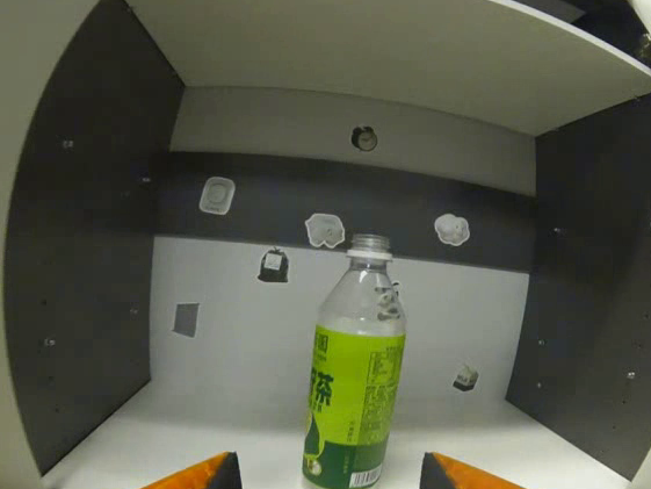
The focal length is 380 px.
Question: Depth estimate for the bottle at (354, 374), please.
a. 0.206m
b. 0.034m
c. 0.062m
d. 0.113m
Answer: a

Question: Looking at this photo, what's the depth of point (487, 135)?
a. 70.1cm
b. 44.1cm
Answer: b

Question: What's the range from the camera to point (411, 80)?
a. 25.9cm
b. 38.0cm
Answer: b

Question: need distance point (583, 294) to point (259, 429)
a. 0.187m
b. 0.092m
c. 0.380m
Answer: c

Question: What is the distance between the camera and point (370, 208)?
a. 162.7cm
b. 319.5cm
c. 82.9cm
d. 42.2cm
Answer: d

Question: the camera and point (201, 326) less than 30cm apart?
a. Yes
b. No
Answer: b

